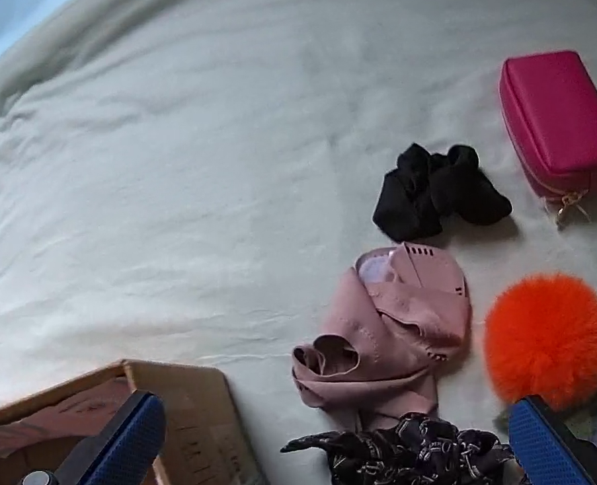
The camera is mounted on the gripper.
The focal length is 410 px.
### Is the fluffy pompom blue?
No, it's orange.

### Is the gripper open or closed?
The gripper is open.

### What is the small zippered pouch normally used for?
Holding small personal items

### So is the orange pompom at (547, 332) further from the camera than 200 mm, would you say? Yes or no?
no

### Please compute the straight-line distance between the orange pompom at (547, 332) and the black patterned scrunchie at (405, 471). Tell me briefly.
Just about 91 mm.

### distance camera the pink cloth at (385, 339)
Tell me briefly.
191 mm or so.

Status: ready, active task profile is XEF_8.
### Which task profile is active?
XEF_8

